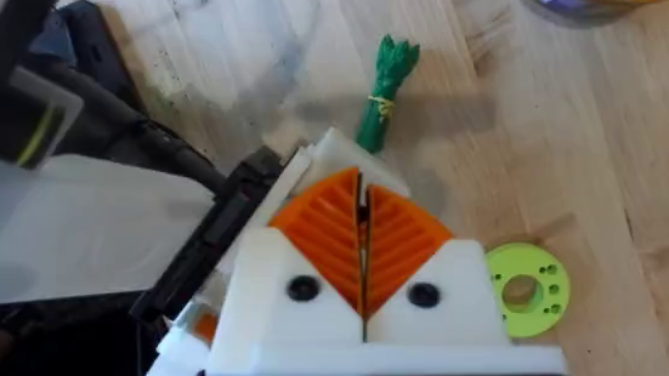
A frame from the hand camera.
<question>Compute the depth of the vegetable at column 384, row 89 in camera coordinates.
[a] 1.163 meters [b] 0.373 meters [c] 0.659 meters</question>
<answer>[b]</answer>
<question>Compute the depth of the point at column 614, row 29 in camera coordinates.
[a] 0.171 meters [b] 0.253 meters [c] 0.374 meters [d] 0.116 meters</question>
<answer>[c]</answer>
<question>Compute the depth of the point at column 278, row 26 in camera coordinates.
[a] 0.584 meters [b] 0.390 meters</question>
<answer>[b]</answer>
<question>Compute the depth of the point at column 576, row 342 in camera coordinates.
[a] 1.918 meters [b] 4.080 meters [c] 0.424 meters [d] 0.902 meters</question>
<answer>[c]</answer>
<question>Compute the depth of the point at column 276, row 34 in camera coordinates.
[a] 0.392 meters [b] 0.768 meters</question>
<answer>[a]</answer>
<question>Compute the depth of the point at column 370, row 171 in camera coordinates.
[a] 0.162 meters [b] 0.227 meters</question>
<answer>[b]</answer>
